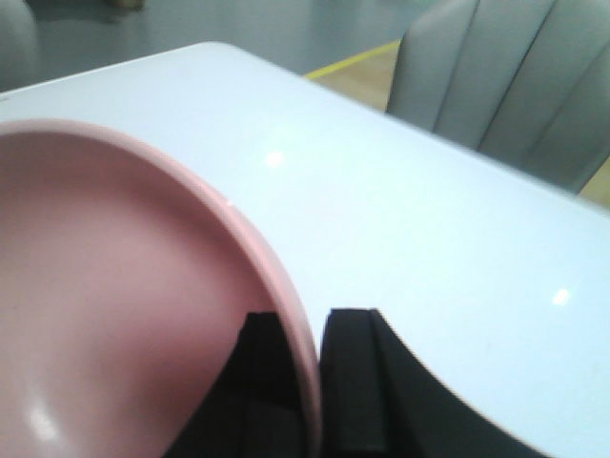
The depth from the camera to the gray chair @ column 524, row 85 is 98.8cm.
